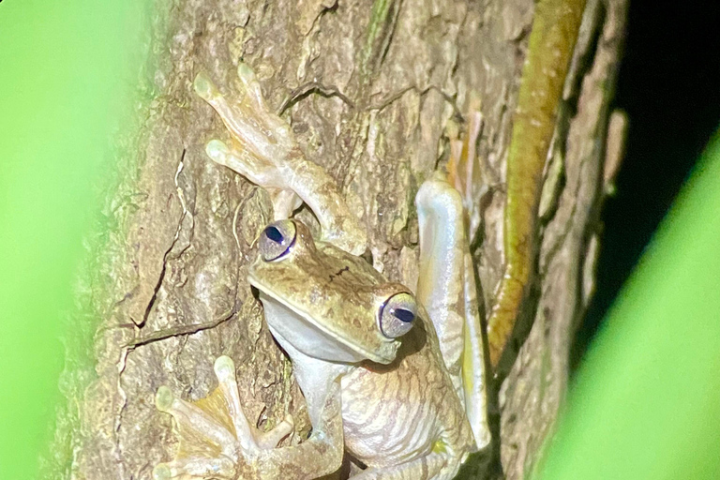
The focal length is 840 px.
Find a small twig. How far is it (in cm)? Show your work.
Position in the image: (180, 330)
Edge pixels: (123, 347), (236, 312)
Span in pixels = sqrt((236 - 123)^2 + (347 - 312)^2) = 118 px
Actual span ≈ 1.9 cm
Distance = focal length * actual span / span in pixels = 840 * 1.9 / 118 = 13.5 cm
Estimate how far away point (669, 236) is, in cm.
19.3
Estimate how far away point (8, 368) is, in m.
0.108
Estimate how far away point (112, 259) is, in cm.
12.4
